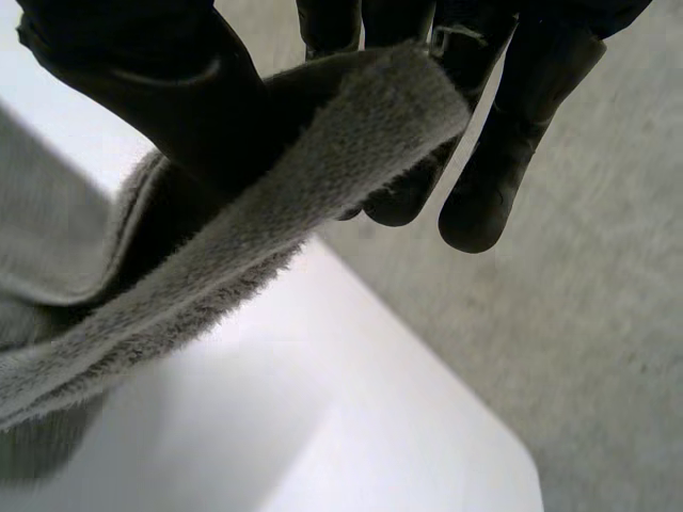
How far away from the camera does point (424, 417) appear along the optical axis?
1.838 ft

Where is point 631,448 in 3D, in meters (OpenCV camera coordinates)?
(0.434, 0.290, 0.616)

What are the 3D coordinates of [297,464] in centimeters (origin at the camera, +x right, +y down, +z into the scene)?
(-3.9, 20.3, 40.1)

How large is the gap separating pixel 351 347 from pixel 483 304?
0.23m

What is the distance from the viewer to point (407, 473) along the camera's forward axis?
18.53 inches

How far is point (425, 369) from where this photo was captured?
646mm

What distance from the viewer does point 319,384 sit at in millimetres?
490

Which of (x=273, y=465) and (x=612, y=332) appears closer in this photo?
(x=273, y=465)

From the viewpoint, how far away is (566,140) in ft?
1.94

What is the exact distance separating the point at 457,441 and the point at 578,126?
1.530 ft

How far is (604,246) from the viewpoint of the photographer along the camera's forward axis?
59.3 centimetres

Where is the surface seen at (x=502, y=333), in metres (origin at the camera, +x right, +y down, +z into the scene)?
(0.257, 0.127, 0.657)

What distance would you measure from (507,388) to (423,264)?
0.24 meters

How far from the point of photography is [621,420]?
616 millimetres

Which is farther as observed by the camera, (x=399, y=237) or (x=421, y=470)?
(x=399, y=237)

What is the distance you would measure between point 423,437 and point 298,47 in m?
0.63

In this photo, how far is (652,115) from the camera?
55.2cm

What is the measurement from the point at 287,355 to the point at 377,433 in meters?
0.14

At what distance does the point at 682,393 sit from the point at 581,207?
0.29 meters

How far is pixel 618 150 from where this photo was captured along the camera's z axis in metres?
0.57
